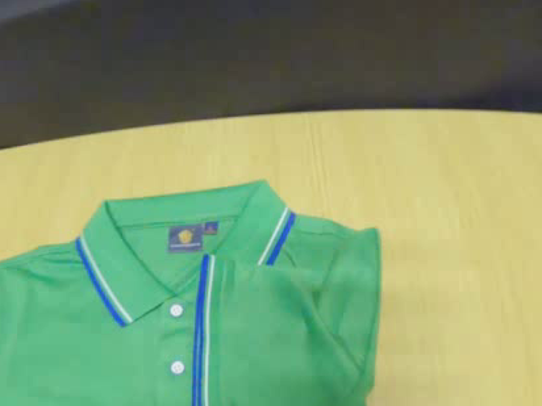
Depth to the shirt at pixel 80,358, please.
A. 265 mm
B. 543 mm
A
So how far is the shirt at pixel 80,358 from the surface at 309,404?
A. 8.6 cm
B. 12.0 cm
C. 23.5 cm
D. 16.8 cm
D
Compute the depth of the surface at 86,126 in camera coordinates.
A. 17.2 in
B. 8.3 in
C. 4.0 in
A
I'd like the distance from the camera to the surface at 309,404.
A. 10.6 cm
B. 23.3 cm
B
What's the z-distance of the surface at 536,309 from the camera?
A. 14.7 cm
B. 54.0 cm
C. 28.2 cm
C
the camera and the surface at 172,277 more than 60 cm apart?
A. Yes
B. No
B
